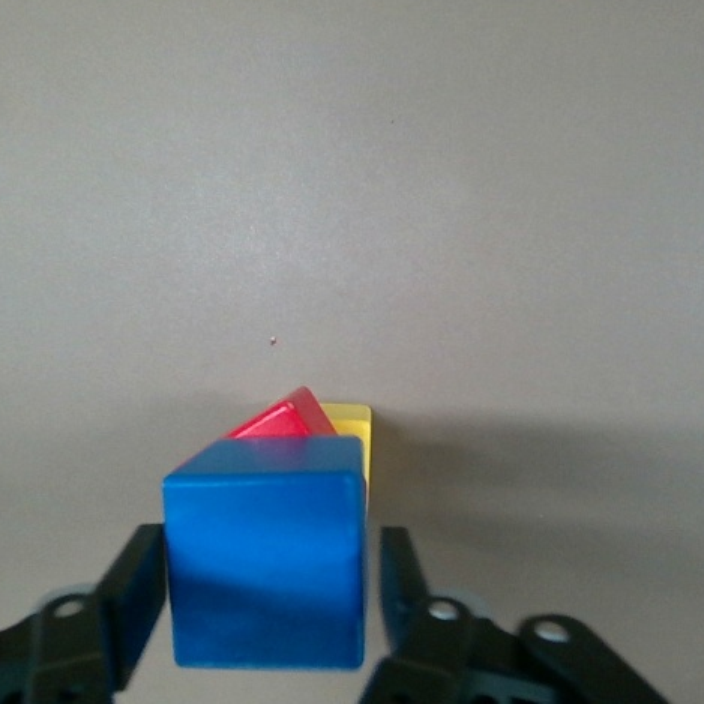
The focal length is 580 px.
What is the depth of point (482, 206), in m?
0.279
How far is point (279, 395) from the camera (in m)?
0.292
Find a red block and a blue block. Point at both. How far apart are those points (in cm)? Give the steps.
Red block: pixel (284, 419), depth ≈ 19.6 cm
Blue block: pixel (269, 554), depth ≈ 14.3 cm
Gap in the image plane ≈ 2.7 cm
Depth gap = 19.6 - 14.3 = 5.3 cm
Distance = √(gap in the image plane² + depth gap²) = √(2.7² + 5.3²) = 5.9 cm
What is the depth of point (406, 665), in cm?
9.3
